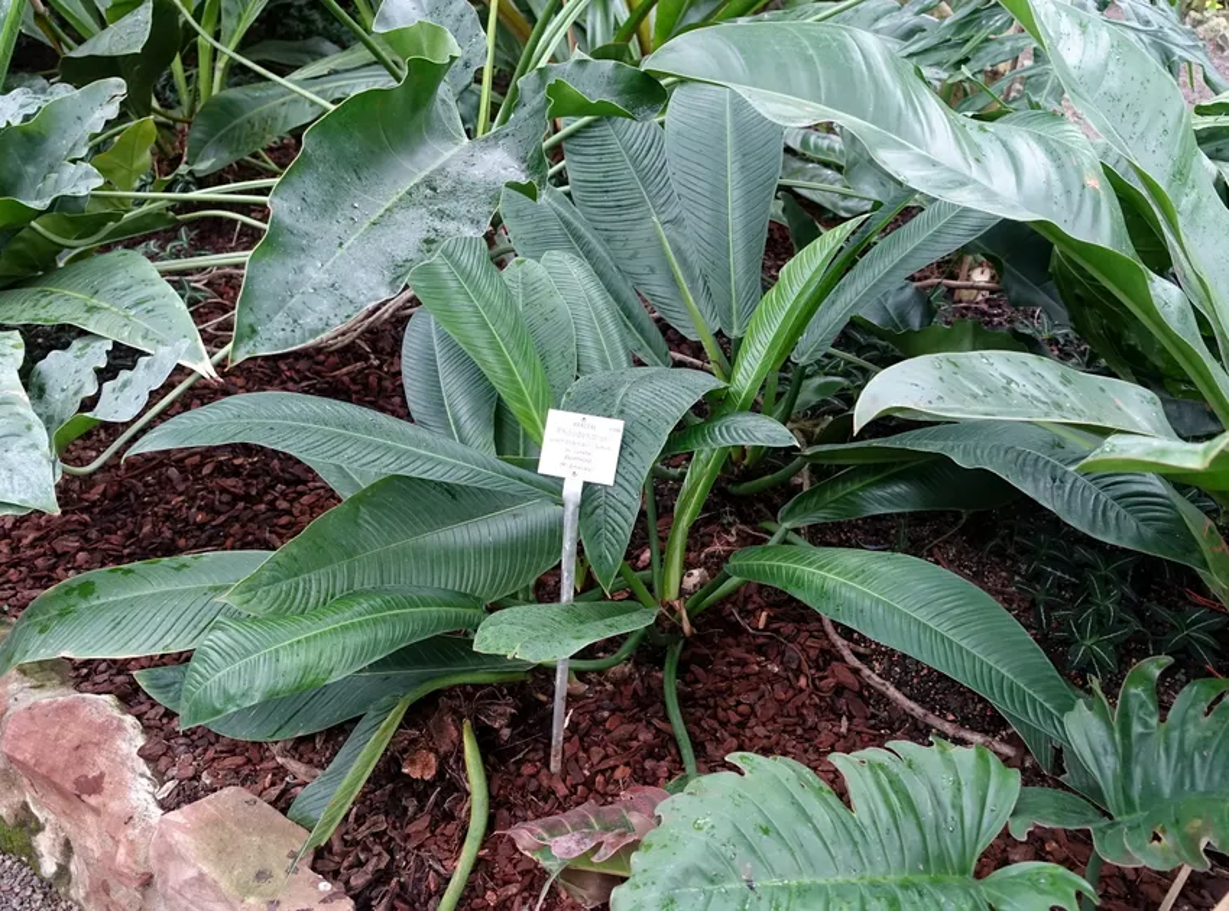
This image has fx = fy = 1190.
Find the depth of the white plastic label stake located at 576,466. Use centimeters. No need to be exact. 105 centimeters
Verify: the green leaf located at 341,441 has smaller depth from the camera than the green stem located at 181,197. yes
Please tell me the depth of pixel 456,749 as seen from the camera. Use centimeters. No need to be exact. 127 centimeters
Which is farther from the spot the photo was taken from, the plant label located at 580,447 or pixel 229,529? pixel 229,529
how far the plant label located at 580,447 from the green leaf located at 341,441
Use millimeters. 237 millimeters
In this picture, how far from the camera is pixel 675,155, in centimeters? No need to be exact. 146 centimeters
